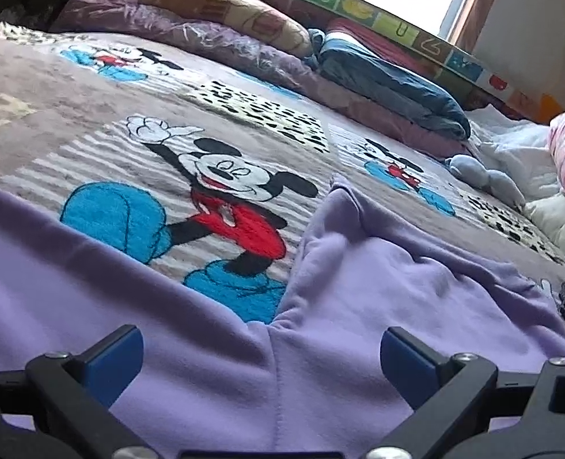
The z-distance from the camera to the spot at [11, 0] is 144.7 centimeters.
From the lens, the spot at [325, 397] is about 19.8 centimeters away.
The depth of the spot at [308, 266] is 28.8 centimeters.
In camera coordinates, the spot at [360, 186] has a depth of 58.5 centimeters.
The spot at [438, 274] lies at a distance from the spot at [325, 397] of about 24.0 centimeters.
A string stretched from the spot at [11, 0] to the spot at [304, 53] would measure 140.3 centimeters.
